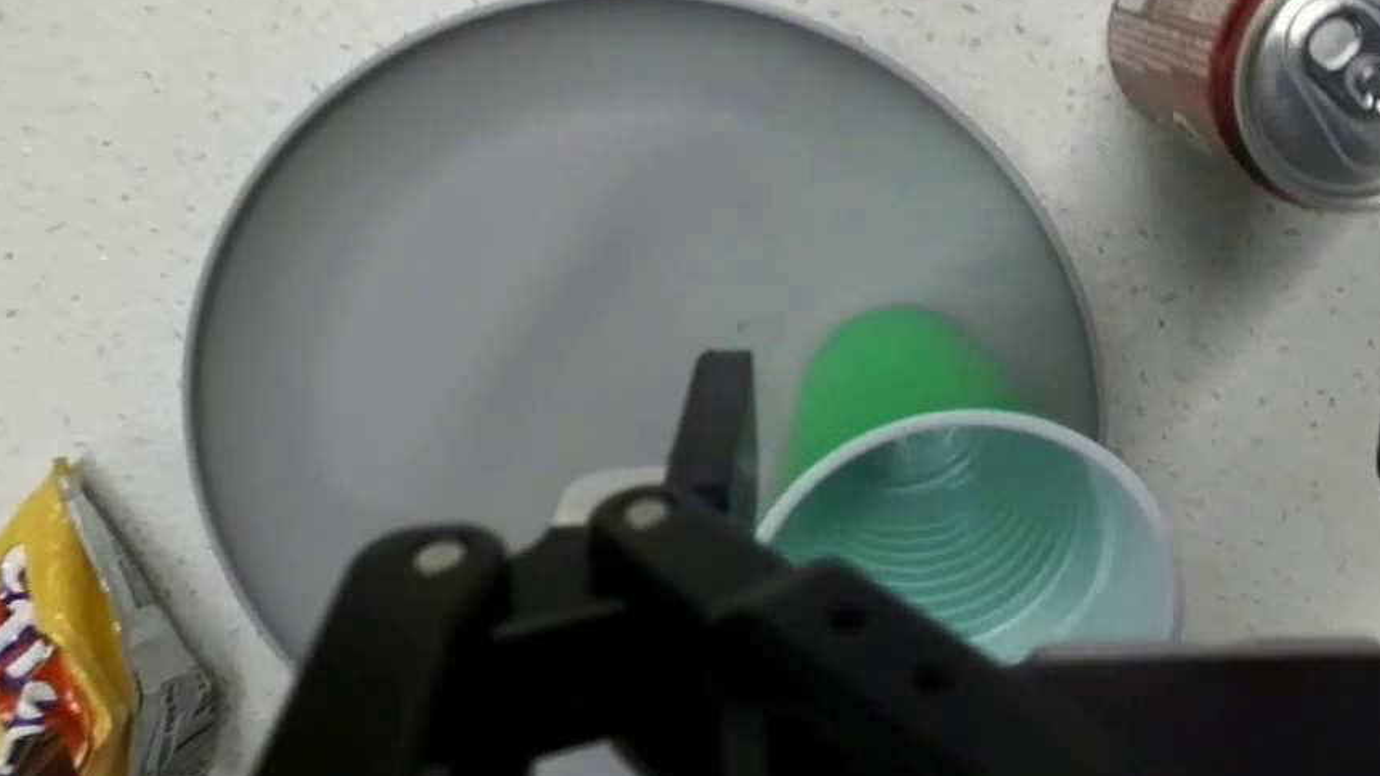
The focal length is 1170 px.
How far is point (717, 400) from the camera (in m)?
0.145
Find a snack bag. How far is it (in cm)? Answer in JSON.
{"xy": [24, 727], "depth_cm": 31.8}
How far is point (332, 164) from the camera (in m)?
0.321
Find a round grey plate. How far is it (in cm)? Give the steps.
Position in the image: (622, 181)
Opposite edges: (186, 388), (1004, 163)
Apparent size = sqrt((1004 - 186)**2 + (388 - 163)**2) = 848 px
Physical size ~ 24.0 cm
Distance from the camera = focal length * physical size / apparent size = 1170 * 24.0 / 848 = 33.1 cm
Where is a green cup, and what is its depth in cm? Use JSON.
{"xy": [899, 366], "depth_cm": 27.7}
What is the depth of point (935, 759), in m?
0.076
